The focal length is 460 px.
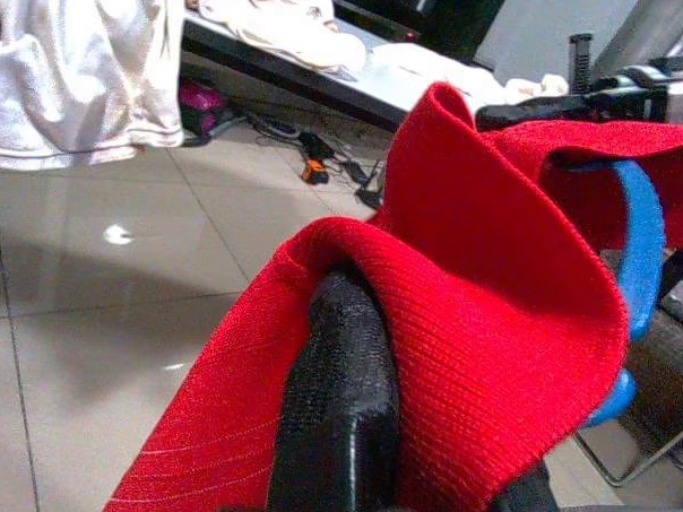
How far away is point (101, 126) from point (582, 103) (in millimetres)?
396

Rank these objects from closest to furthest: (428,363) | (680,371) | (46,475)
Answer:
(428,363) < (46,475) < (680,371)

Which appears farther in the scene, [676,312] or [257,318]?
[676,312]

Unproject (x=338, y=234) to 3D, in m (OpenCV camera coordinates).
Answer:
(-0.001, -0.004, 0.082)

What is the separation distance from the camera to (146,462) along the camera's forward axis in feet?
0.309

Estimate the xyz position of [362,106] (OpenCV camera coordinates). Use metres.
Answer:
(0.022, -0.157, 0.479)

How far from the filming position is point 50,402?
0.790 m

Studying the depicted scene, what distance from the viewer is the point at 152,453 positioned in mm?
95

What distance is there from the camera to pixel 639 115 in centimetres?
27.3

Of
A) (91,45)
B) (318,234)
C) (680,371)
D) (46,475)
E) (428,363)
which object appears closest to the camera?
(428,363)

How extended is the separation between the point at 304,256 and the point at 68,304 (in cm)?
103.2

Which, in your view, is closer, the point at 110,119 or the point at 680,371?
the point at 110,119

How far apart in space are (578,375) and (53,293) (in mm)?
1105

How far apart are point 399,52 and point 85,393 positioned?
2.793 feet

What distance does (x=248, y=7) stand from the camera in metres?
0.500

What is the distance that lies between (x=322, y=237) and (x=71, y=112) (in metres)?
0.393

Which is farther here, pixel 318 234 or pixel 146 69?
pixel 146 69

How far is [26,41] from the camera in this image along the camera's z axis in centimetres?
33.9

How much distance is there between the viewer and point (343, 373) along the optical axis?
5.7 cm

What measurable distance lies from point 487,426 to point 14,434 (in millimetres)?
915

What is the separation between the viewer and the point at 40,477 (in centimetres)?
70.1

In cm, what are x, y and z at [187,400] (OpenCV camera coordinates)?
(-3.3, 3.1, 9.7)

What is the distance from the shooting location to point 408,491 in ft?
0.183
